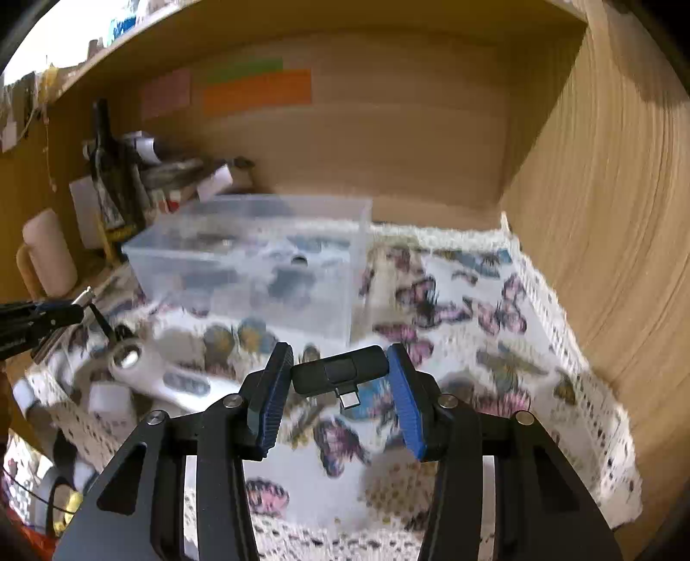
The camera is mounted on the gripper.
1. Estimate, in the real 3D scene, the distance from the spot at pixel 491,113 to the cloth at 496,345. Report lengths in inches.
~13.9 inches.
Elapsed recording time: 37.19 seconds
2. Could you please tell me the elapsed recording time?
37.19 seconds
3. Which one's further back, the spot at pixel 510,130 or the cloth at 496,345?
The spot at pixel 510,130.
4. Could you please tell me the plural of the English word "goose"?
Geese
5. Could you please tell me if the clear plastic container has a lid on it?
No, it doesn't.
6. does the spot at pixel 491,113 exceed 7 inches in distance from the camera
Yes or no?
Yes.
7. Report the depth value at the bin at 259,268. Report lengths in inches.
~7.8 inches.
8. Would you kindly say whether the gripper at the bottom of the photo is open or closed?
The gripper is closed on a small black object, which keeps its fingertips apart.
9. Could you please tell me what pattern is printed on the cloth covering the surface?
Butterflies
